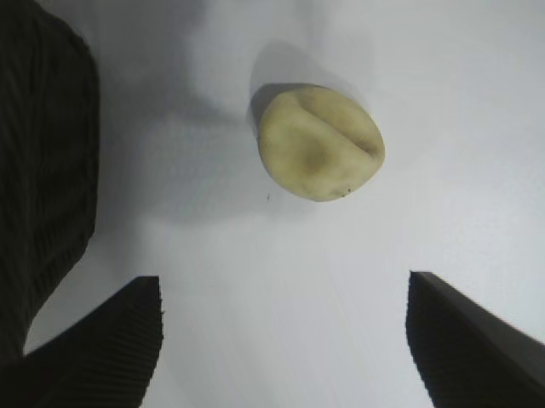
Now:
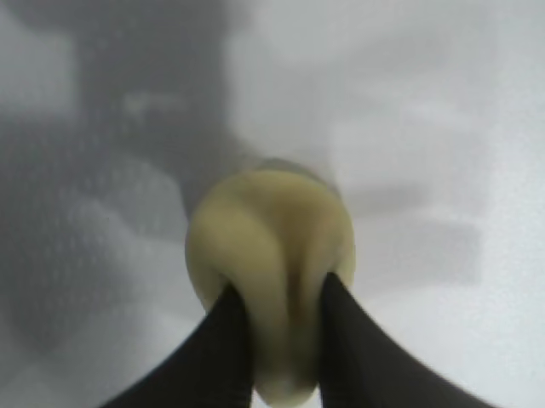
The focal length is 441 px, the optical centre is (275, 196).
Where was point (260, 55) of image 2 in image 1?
[326, 20]
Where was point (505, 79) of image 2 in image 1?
[469, 52]
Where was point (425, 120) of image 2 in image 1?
[420, 72]
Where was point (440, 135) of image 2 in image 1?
[428, 83]
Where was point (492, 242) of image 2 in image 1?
[452, 155]
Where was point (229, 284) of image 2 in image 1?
on the gripper
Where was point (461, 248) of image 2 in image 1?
[433, 157]
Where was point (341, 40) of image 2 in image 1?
[376, 17]
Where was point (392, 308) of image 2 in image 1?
[386, 194]
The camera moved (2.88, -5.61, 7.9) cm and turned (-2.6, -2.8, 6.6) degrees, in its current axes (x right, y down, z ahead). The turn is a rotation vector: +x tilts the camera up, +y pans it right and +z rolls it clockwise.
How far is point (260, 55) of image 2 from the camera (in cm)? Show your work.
Match in image 1: (326, 20)
Lens distortion: small
Without the rotation = (326, 20) rotated by (2.6, 2.8, -6.6) degrees = (327, -11)
Parallax in x = 327 − 260 = 67 px
Pixels from centre = 327 − 275 = 52 px
Depth = (focal length × move right − pixels from centre × move ahead) / parallax = (441 × 2.88 − 52 × 7.9) / 67 = (1270.08 − 410.8) / 67 = 859.28 / 67 = 12.8 cm
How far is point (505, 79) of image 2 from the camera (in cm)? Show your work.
Match in image 1: (469, 52)
Lens distortion: small
Without the rotation = (469, 52) rotated by (2.6, 2.8, -6.6) degrees = (479, 2)
Parallax in y = 2 − 79 = -77 px
Pixels from centre = 2 − 196 = -194 px
Depth = (focal length × move down − pixels from centre × move ahead) / parallax = (441 × (-5.61) − (-194) × 7.9) / (-77) = (-2474.01 − (-1532.6)) / (-77) = -941.41 / (-77) = 12.2 cm
